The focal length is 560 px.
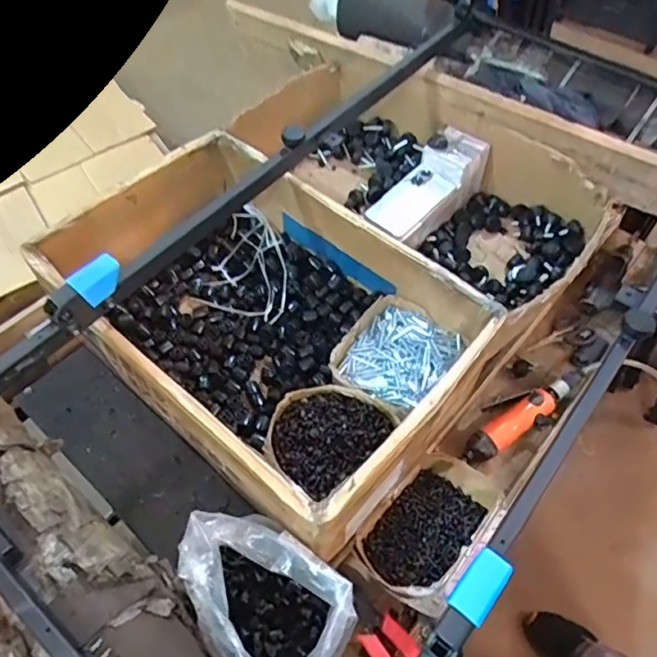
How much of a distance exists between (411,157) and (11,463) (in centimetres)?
82.7

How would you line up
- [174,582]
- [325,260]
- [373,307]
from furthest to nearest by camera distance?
[325,260] → [373,307] → [174,582]

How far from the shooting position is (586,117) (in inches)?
36.34

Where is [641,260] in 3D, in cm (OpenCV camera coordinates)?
(57.8, -12.5, 103.2)

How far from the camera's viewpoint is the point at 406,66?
996 mm

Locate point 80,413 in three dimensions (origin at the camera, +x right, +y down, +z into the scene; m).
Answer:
(-0.351, 0.120, 0.792)

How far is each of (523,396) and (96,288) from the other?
0.59 metres

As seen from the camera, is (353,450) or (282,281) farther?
(282,281)

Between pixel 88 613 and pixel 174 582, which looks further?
pixel 174 582

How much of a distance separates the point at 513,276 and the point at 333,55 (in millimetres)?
541

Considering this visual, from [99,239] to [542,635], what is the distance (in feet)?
3.92

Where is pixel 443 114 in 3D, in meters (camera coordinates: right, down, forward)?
(0.203, -0.378, 0.989)

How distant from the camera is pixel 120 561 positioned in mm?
515

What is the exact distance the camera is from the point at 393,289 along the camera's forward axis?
81.2 centimetres

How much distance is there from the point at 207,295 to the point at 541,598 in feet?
3.68

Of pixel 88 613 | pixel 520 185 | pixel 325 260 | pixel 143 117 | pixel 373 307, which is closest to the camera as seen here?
pixel 88 613

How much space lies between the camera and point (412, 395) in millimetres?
716

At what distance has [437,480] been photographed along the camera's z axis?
28.62 inches

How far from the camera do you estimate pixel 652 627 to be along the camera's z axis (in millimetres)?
1359

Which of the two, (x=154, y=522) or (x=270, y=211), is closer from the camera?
(x=154, y=522)

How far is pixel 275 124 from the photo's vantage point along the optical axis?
989mm

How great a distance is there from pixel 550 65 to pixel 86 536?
1006mm

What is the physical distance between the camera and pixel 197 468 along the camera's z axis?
734 mm
